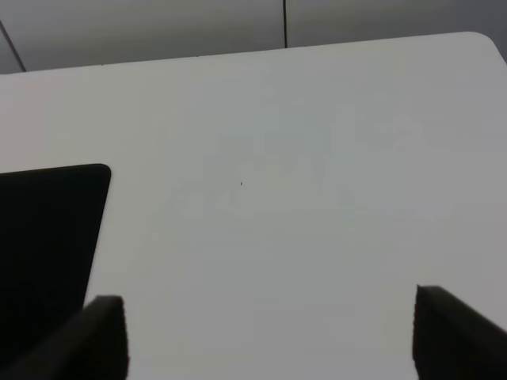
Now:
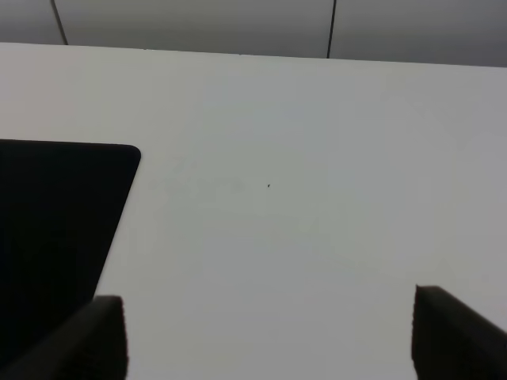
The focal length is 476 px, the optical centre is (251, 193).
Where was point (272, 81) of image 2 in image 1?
[232, 79]
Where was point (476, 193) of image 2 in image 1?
[443, 161]
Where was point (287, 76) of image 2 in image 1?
[246, 71]
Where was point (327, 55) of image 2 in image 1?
[285, 44]
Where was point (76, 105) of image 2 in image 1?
[40, 130]
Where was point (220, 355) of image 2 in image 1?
[213, 358]
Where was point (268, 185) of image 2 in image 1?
[241, 183]
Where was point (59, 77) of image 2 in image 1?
[20, 104]
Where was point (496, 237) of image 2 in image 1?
[467, 201]
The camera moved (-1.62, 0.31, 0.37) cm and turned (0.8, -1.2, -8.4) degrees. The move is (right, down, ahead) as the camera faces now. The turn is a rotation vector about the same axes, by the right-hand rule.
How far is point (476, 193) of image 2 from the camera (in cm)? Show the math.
In image 1: (443, 161)
Lens distortion: small
Without the rotation = (443, 161) rotated by (-0.8, 1.2, 8.4) degrees = (457, 197)
Disparity in x = 457 - 476 = -19 px
Pixels from centre = 457 - 251 = 206 px
Depth = (focal length × move right - pixels from centre × move ahead) / disparity = (476 × (-1.62) - 206 × 0.37) / (-19) = (-771.12 - 76.22) / (-19) = -847.34 / (-19) = 44.6 cm
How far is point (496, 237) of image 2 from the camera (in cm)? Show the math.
In image 1: (467, 201)
Lens distortion: small
Without the rotation = (467, 201) rotated by (-0.8, 1.2, 8.4) degrees = (475, 240)
Disparity in x = 475 - 496 = -21 px
Pixels from centre = 475 - 251 = 224 px
Depth = (focal length × move right - pixels from centre × move ahead) / disparity = (476 × (-1.62) - 224 × 0.37) / (-21) = (-771.12 - 82.88) / (-21) = -854 / (-21) = 40.7 cm
